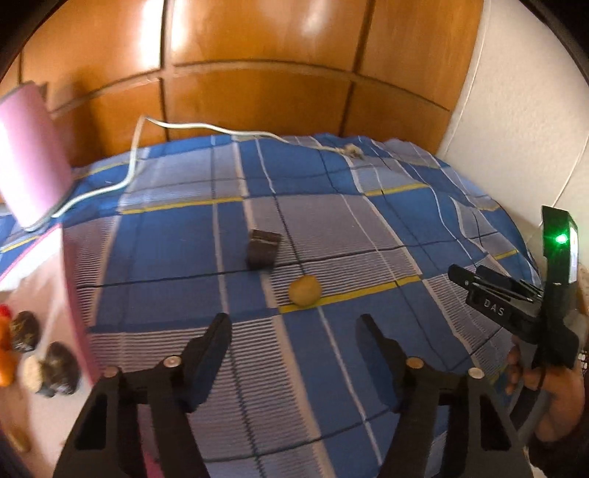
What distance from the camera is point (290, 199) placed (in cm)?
29.1

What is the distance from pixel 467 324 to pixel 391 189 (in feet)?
0.776

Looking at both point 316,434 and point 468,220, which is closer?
point 316,434

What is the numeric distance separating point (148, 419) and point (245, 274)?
155mm

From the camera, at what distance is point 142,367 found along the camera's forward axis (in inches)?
5.16

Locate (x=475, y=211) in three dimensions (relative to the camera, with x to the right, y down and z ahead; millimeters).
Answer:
(415, -102, 385)

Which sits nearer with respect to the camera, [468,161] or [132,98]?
[132,98]

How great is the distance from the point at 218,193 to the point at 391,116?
19.43 inches

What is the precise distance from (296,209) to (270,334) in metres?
0.163

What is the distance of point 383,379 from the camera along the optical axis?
72mm

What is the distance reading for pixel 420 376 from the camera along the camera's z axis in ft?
0.210

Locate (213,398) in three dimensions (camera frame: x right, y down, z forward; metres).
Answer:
(-0.056, 0.101, 0.130)

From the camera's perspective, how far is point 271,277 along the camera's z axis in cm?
21.0

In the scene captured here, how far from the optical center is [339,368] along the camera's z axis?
158 mm

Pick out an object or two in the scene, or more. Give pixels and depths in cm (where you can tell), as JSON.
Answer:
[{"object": "blue checked bedsheet", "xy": [177, 235], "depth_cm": 22.3}, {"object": "pink box", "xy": [76, 313]}, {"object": "small round yellow fruit", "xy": [304, 291], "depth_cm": 18.2}]

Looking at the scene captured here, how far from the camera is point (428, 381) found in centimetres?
6.1

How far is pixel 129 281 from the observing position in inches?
6.95

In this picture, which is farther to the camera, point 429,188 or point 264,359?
point 429,188
